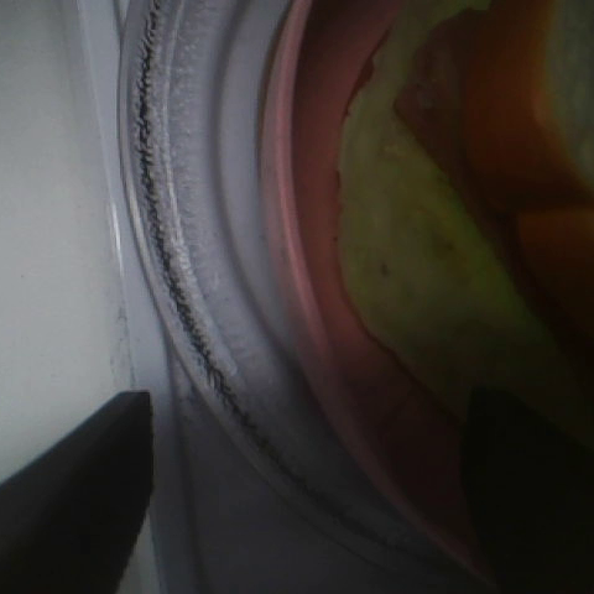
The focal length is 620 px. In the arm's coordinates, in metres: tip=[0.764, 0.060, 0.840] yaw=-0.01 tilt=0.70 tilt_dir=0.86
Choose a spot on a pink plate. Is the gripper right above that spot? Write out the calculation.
Pink plate: pixel (308, 322)
Spot straight below the gripper: (243, 422)
Gap right in the image ≈ -0.001 m
Gap up in the image ≈ 0.022 m
Image right, in the arm's axes = (cos(yaw), sin(yaw)) = (cos(-0.01), sin(-0.01)) = (1.000, -0.010)
Image up, in the arm's axes = (-sin(yaw), cos(yaw)) = (0.010, 1.000)
Move = gap right × image right + gap up × image up = -0.001 × (1.000, -0.010) + 0.022 × (0.010, 1.000) = (-0.001, 0.022) m
Goal = tip + move = (0.764, 0.060) + (-0.001, 0.022) = (0.763, 0.082) m
Distance to move = √((-0.001)² + 0.022²) = 0.022 m
Lined up (within 0.02 m)? 0.022 ≥ 0.02, so no
